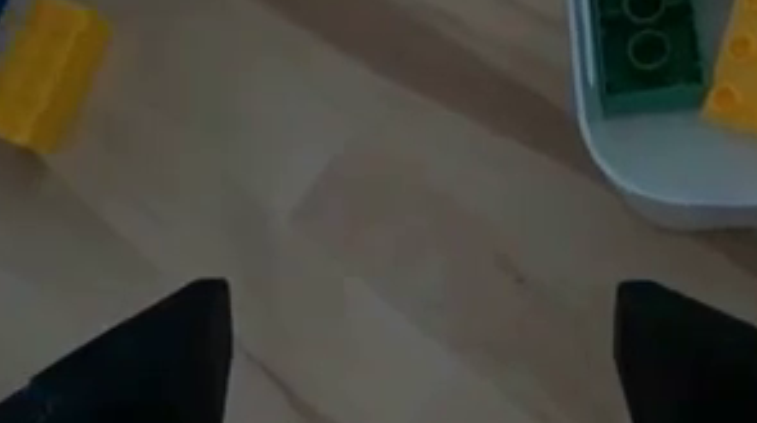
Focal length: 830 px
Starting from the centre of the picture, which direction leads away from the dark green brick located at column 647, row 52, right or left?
Left
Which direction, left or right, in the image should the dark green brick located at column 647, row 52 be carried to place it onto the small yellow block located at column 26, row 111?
Left
